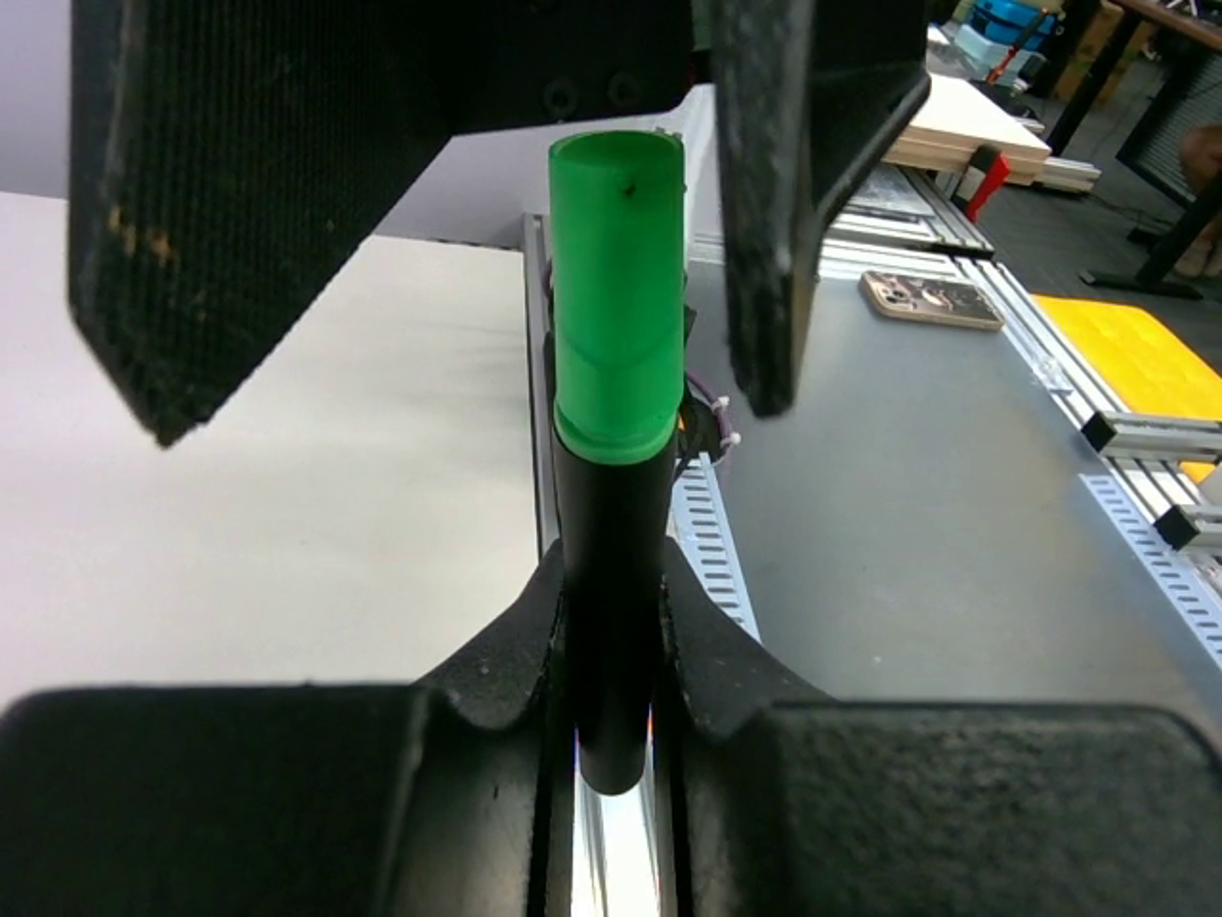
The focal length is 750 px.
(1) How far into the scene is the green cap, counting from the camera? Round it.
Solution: The depth is 7 centimeters.
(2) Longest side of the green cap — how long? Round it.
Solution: About 4 centimeters.
